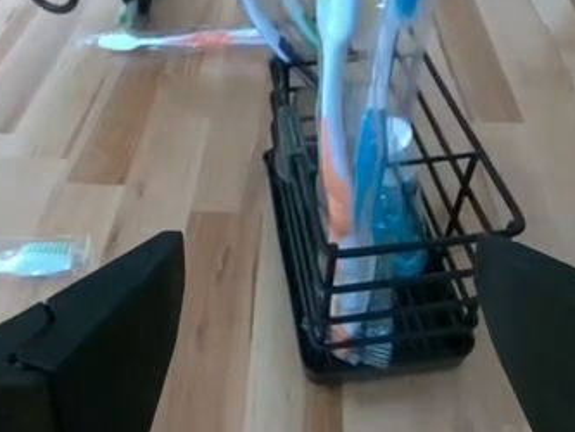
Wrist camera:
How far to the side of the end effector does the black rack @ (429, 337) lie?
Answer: Lining my fingers up with the black rack @ (429, 337) takes a sideways move of 5.9 centimetres right.
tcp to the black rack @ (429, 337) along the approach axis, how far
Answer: Along where the gripper points, the separation between its tips and the black rack @ (429, 337) is 12.4 centimetres.
